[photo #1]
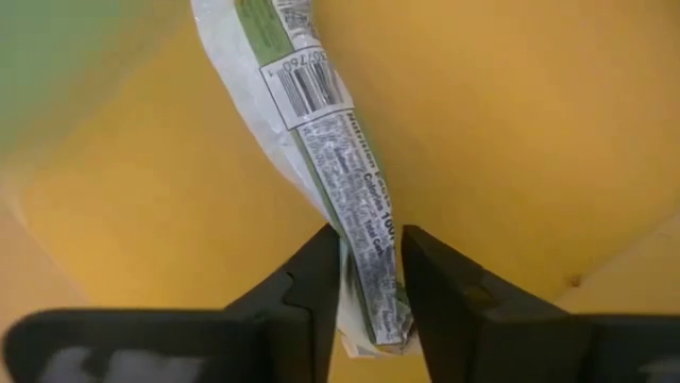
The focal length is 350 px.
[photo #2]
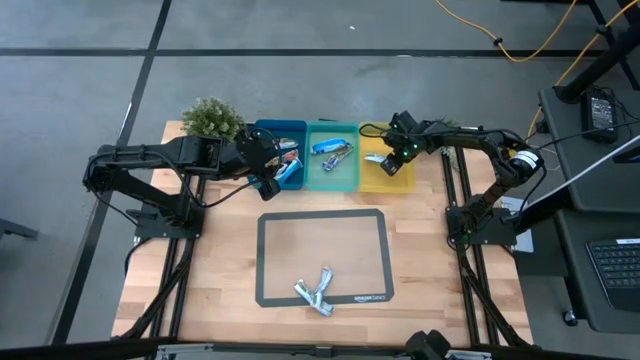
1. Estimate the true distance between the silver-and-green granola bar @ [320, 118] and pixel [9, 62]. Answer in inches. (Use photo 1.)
About 5.6in, straight-line.
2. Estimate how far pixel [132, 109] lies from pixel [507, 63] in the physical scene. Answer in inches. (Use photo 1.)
That's roughly 5.5in.
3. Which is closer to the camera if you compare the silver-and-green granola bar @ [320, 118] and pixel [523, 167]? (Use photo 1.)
The silver-and-green granola bar @ [320, 118] is in front.
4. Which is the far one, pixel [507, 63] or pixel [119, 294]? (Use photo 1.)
Pixel [119, 294] sits farther back.
